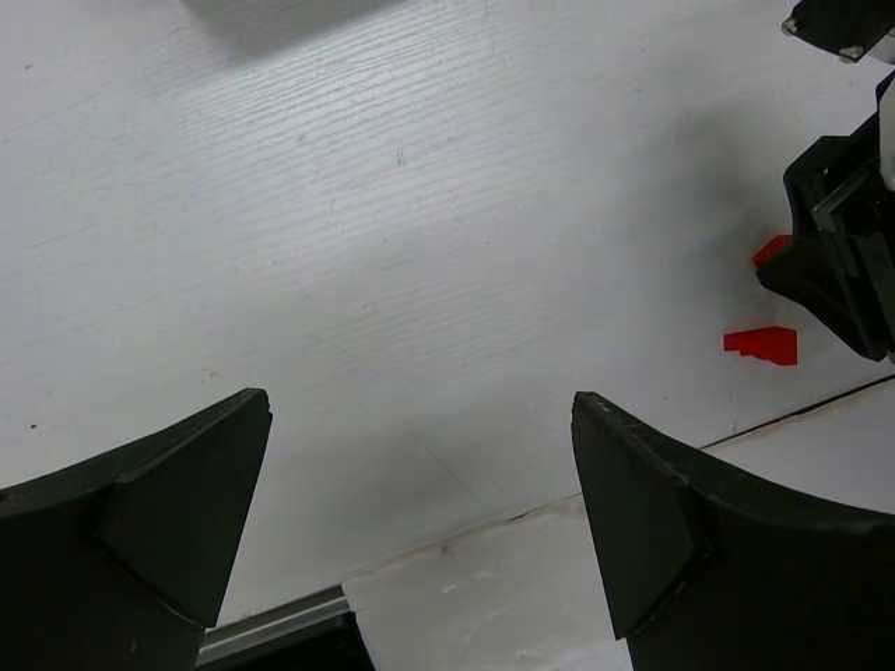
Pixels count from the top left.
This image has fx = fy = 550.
Q: At what distance from the camera does the small red plastic brick located at <775, 343> appear, in cm?
A: approx. 29.0 centimeters
Q: Tell me the sideways distance I'd have to cover to line up with the small red plastic brick located at <775, 343>. (in cm)
A: right 18.5 centimeters
